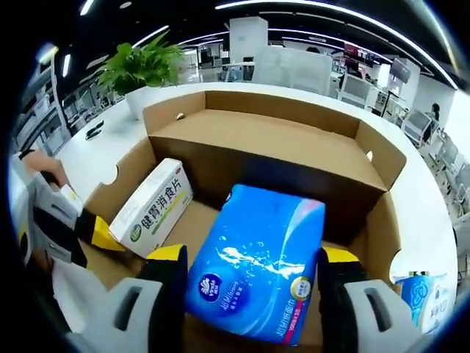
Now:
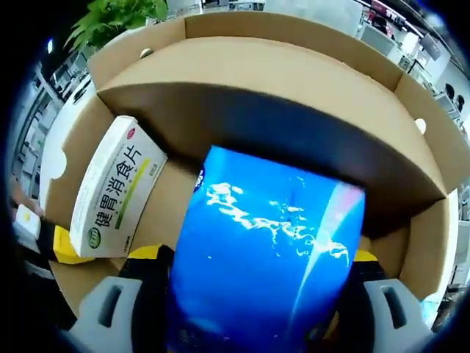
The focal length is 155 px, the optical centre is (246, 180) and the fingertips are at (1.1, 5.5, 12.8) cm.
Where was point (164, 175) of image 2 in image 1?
[190, 206]
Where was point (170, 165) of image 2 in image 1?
[195, 200]
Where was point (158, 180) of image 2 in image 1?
[186, 208]
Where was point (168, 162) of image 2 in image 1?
[194, 199]
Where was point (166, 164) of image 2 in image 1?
[193, 199]
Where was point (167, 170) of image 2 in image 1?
[193, 203]
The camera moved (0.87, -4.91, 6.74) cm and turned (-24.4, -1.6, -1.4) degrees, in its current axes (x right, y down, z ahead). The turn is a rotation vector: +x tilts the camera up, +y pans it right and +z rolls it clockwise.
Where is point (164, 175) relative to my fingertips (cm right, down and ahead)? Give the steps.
In image 1: (190, 206)
Lens distortion: small
With the camera's turn undone = (190, 206) rotated by (24.4, 1.6, 1.4) degrees = (194, 138)
Parallax in y = 138 − 175 = -37 px
Pixels from centre = 138 − 180 = -42 px
Depth = (focal length × move down − pixels from centre × move ahead) ÷ parallax = (155 × (-4.91) − (-42) × 6.74) ÷ (-37) = (-761.05 − (-283.08)) ÷ (-37) = -477.97 ÷ (-37) = 12.9 cm
Right of the camera ≈ -7.6 cm
Down from the camera ≈ -0.5 cm
Offset = (right, down, depth) − fingertips = (-7.6, -0.5, 12.9) − (1.1, 5.5, 12.8) = (-8.7, -6.0, 0.1) cm
Would the fingertips close on that exact spot? no
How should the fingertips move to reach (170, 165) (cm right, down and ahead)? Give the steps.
In image 1: (195, 200)
Lens distortion: too large to triangulate
Depth ≈ 14.0 cm
Right of the camera ≈ -7.5 cm
Down from the camera ≈ -1.5 cm
Offset = (right, down, depth) − fingertips = (-7.5, -1.5, 14.0) − (1.1, 5.5, 12.8) = (-8.6, -7.0, 1.2) cm
Would the fingertips close on that exact spot? no
